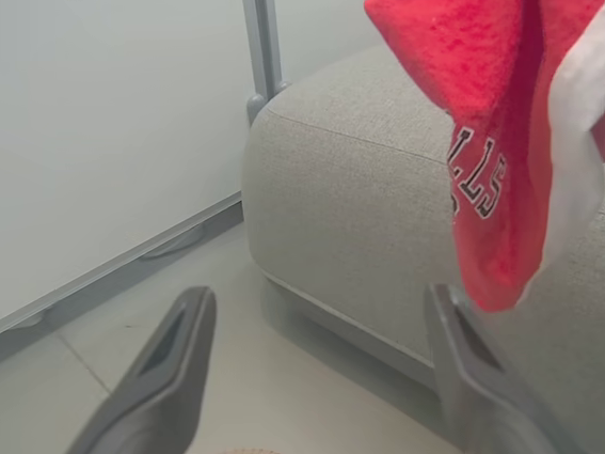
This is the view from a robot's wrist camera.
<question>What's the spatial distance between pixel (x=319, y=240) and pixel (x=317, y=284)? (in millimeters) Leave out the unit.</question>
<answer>67</answer>
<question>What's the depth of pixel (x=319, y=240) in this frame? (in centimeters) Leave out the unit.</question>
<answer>58.0</answer>
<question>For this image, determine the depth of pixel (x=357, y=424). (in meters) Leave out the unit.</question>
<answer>0.621</answer>
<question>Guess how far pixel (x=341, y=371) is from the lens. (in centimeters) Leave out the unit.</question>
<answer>69.1</answer>
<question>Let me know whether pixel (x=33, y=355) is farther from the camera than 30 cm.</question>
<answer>yes</answer>
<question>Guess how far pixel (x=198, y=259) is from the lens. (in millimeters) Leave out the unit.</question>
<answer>922</answer>
